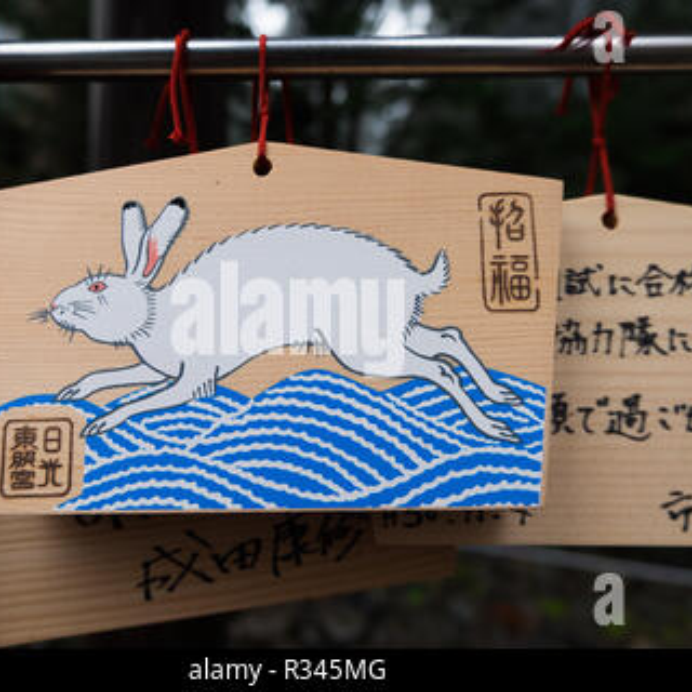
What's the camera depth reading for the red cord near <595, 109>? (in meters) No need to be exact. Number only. 0.23
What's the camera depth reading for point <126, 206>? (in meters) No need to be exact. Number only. 0.21
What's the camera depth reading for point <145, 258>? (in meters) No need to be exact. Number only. 0.21
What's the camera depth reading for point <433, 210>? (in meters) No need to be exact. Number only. 0.21
